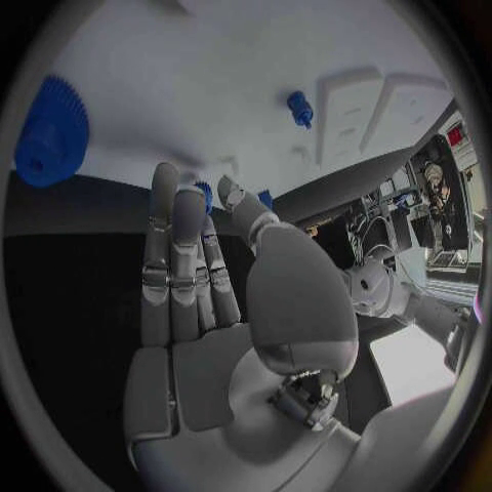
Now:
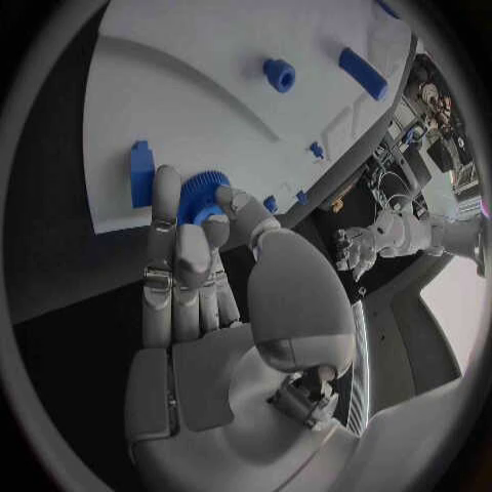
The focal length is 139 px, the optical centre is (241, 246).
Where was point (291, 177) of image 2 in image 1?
[243, 155]
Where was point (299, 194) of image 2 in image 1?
[261, 195]
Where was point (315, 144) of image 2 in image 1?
[297, 97]
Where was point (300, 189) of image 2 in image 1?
[265, 188]
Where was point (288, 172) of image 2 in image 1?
[234, 138]
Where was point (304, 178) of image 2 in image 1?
[272, 173]
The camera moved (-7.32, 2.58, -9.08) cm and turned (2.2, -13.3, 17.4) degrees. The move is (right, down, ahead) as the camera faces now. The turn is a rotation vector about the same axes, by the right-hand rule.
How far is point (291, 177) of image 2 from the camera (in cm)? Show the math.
Same point in image 1: (243, 155)
Lens distortion: too large to triangulate
Estimated depth ≈ 21.2 cm
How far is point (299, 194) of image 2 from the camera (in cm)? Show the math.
Same point in image 1: (261, 195)
Lens distortion: too large to triangulate
Estimated depth ≈ 28.9 cm
